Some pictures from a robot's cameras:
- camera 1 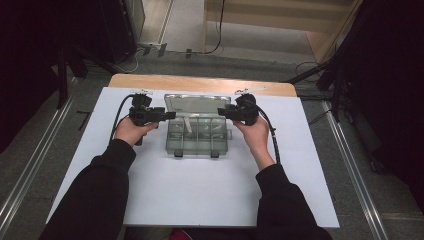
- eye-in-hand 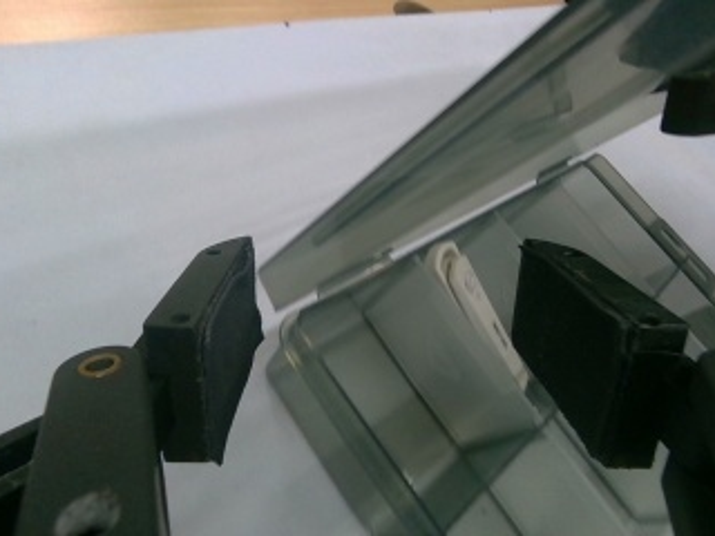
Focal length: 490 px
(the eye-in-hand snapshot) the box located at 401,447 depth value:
17 centimeters
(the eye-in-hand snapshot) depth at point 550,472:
15 centimeters
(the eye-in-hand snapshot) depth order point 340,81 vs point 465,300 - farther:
point 340,81
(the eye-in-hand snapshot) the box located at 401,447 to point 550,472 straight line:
5 centimeters
